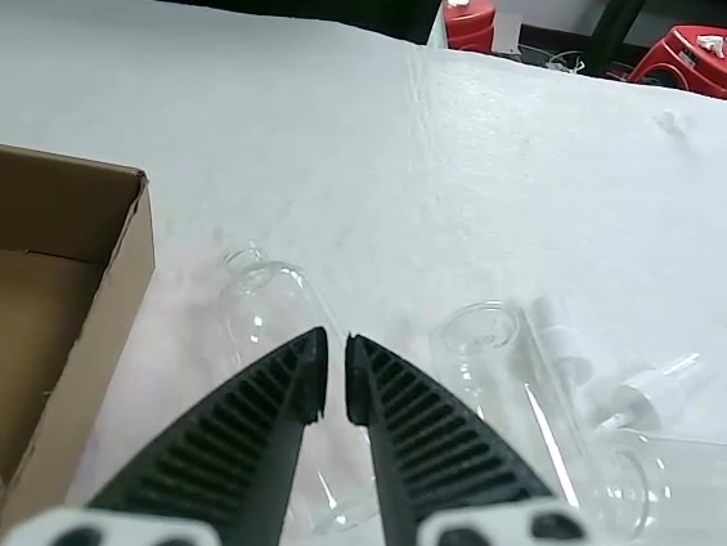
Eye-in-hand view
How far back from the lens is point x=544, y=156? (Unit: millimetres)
363 mm
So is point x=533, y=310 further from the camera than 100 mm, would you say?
yes
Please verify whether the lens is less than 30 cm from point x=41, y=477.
yes
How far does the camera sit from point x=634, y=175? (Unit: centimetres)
36.7 cm
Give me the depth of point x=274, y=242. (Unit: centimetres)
27.3 cm
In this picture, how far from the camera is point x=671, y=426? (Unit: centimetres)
24.3 cm
